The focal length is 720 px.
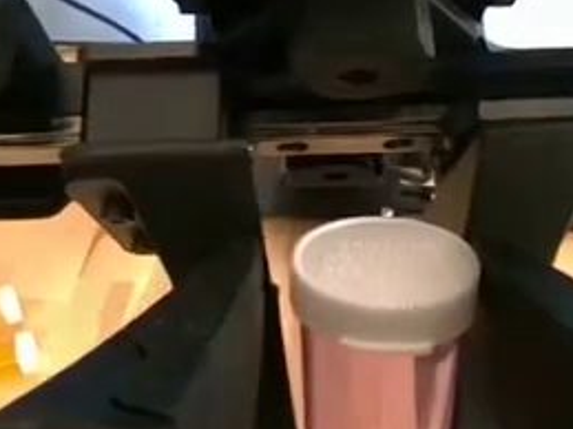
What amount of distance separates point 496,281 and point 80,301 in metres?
0.479

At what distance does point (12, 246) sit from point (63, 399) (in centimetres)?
53.9

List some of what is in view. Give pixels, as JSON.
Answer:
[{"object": "pink medicine bottle", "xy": [374, 405]}]

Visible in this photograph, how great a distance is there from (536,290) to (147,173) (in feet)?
0.190

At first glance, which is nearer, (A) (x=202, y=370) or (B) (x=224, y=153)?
(A) (x=202, y=370)

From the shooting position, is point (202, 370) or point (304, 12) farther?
point (304, 12)

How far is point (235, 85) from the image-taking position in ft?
0.375

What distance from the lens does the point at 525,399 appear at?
0.088m

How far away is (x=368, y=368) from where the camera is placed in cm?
9.7

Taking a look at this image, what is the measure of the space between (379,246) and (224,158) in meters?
0.027

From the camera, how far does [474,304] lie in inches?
3.87

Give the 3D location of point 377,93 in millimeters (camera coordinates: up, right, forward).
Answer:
(19, 14, 111)

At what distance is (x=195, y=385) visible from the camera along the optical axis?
2.64 inches

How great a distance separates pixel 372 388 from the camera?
9.9 centimetres

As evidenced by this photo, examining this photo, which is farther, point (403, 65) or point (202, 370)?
point (403, 65)

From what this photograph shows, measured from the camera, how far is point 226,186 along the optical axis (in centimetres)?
11.1

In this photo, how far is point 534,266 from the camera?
9.4 centimetres

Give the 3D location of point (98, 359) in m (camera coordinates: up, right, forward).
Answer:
(-0.013, -0.018, 0.070)
